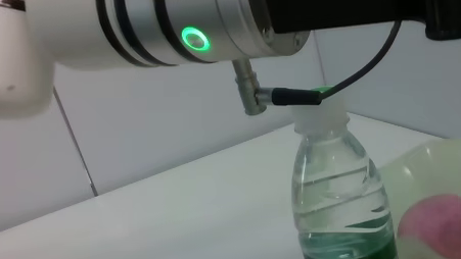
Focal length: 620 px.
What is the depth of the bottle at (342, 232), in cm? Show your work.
Real span ≈ 5.7 cm
Edge pixels: (300, 242), (392, 221)
Span in pixels = √((392 − 300)² + (242 − 221)²) = 94 px
Distance from the camera = focal length × real span / span in pixels = 620 × 5.7 / 94 = 37.6 cm
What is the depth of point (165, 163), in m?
0.871
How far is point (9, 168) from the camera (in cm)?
78.1
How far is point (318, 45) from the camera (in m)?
0.923
